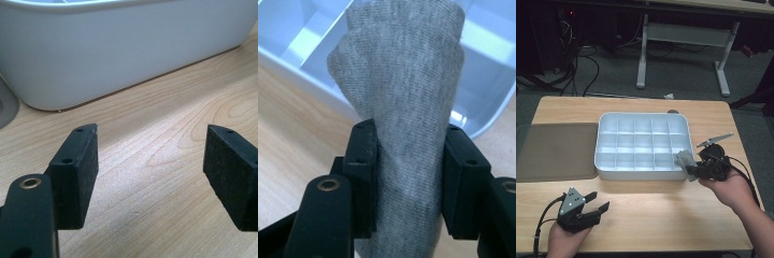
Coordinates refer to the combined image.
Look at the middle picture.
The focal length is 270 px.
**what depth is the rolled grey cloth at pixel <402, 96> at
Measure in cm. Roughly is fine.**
8 cm

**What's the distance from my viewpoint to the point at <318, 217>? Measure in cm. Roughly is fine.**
6 cm

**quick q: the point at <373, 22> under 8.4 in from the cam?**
yep

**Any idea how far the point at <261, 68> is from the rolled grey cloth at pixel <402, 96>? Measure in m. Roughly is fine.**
0.21 m

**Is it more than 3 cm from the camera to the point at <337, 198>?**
yep

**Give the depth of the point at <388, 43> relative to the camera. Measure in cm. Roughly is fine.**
8 cm

